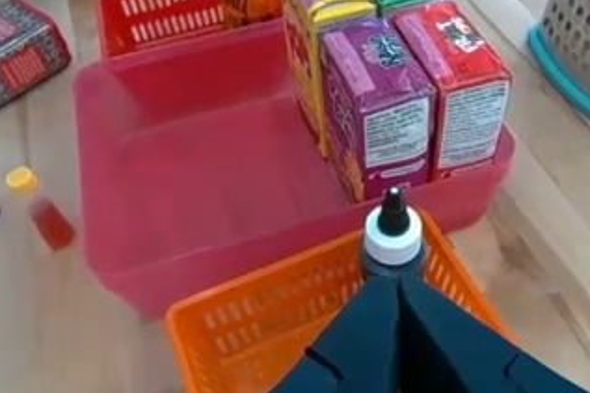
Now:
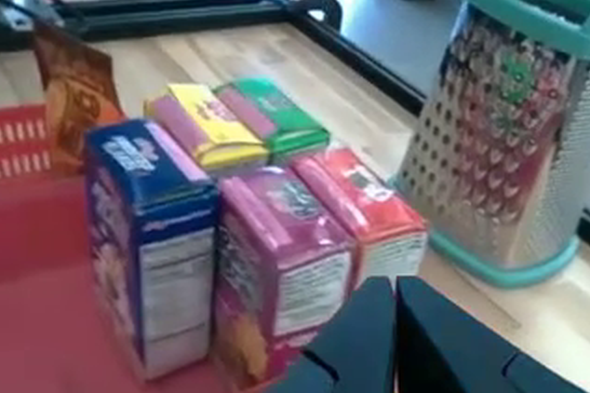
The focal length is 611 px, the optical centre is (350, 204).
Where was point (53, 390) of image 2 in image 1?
[217, 200]
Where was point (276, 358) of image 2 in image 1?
[369, 185]
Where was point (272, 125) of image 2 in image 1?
out of view
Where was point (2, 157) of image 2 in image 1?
[187, 12]
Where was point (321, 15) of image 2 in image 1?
out of view
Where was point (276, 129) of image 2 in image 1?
out of view
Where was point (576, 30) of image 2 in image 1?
out of view
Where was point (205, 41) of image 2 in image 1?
out of view
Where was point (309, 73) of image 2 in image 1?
out of view
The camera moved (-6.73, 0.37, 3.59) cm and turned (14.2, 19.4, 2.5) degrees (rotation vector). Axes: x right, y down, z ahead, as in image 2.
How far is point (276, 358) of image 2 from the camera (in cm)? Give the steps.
Same point in image 1: (369, 185)
Lens distortion: small
Corrected for the turn = (369, 185) rotated by (-14.2, -19.4, -2.5) degrees = (155, 347)
Parallax in x = 155 - 276 = -121 px
Pixels from centre = 155 - 350 = -195 px
Depth = (focal length * move right - pixels from centre * move ahead) / parallax = (611 * (-6.73) - (-195) * 3.59) / (-121) = (-4112.03 - (-700.05)) / (-121) = -3411.98 / (-121) = 28.2 cm
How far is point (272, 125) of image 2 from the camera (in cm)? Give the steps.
Same point in image 1: out of view, so can't triangulate
Depth by eye ≈ 34.0 cm
